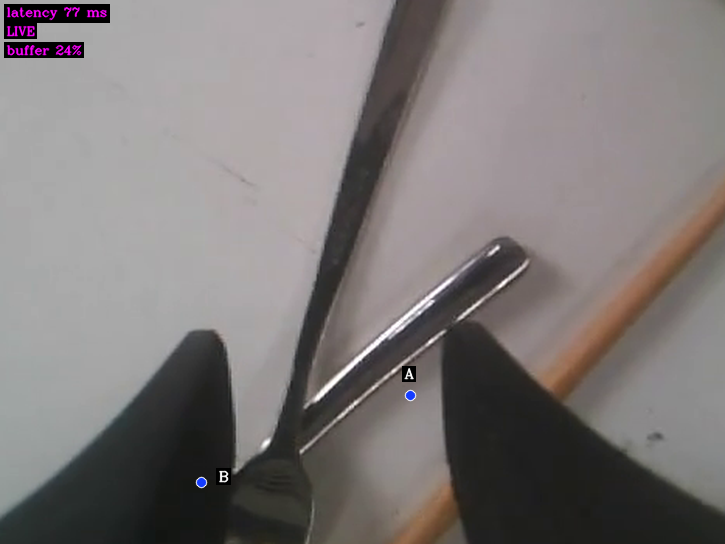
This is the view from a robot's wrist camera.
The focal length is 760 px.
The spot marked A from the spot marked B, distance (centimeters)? about 8.4 cm
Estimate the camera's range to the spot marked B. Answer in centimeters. about 9.8 cm
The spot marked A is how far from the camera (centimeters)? about 17.6 cm
